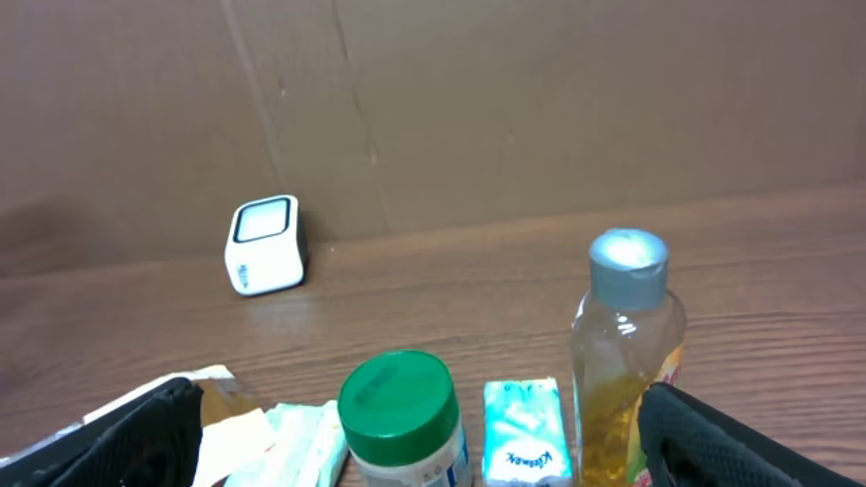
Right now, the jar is 0.146 m from the gripper tips.
